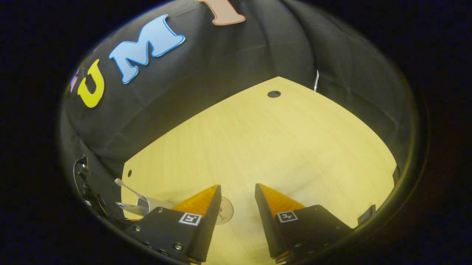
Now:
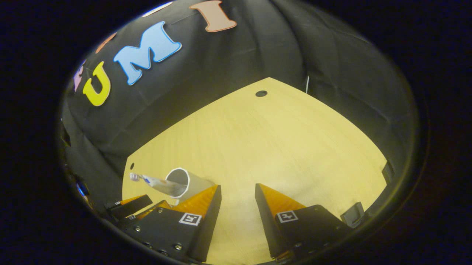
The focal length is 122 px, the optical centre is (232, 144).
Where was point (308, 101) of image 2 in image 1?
[322, 101]
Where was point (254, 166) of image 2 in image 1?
[276, 180]
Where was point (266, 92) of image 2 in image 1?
[279, 92]
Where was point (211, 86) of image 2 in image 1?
[217, 84]
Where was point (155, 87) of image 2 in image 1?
[154, 85]
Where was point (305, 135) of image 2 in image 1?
[329, 142]
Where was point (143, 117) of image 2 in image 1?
[141, 119]
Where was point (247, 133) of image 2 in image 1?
[263, 139]
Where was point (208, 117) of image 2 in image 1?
[214, 119]
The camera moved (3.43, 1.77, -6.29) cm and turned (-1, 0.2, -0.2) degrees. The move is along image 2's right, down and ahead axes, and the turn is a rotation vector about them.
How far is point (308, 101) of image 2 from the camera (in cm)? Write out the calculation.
Same point in image 1: (322, 101)
Lens distortion: too large to triangulate
Depth ≈ 36.1 cm
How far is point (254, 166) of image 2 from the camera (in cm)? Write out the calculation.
Same point in image 1: (276, 180)
Lens distortion: too large to triangulate
Depth ≈ 29.3 cm
